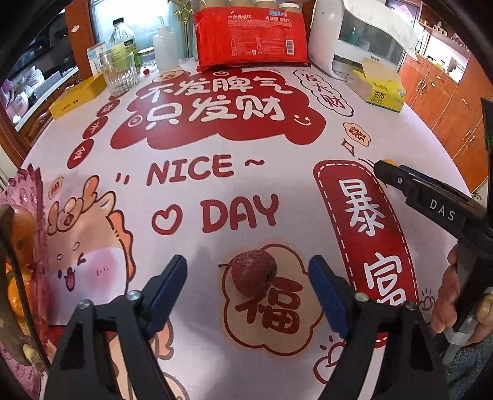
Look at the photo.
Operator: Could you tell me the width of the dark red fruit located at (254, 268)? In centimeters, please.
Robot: 3.1 cm
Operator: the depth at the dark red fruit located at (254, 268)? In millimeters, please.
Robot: 113 mm
